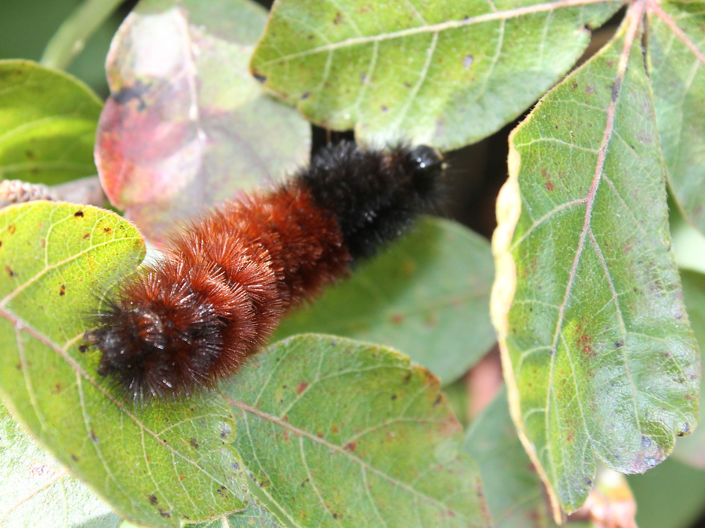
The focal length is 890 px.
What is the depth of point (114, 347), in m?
0.083
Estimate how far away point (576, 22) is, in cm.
10.2
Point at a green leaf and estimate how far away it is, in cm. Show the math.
Location: (591, 282)
Endpoints: (581, 504), (627, 14)
Size in the image = sqrt((627 - 581)^2 + (504 - 14)^2) = 492 px
True size ≈ 4.7 cm
Distance = focal length * true size / size in the image = 890 * 4.7 / 492 = 8.5 cm
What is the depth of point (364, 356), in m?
0.099
